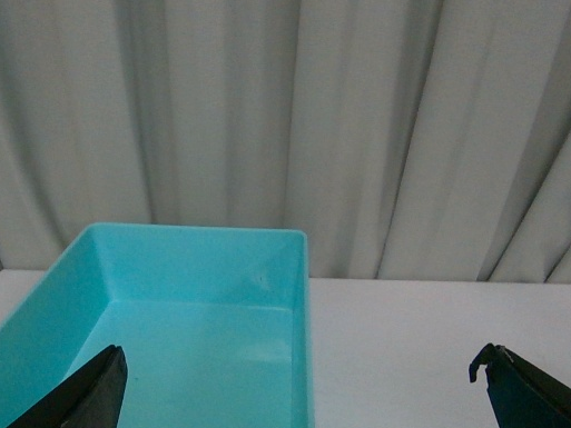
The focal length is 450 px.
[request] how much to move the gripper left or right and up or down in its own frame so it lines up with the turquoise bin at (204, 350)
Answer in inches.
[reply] Move the gripper 2.5 in left and 9.8 in down.
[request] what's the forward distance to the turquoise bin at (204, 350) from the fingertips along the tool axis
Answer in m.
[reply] The turquoise bin at (204, 350): 0.274 m.
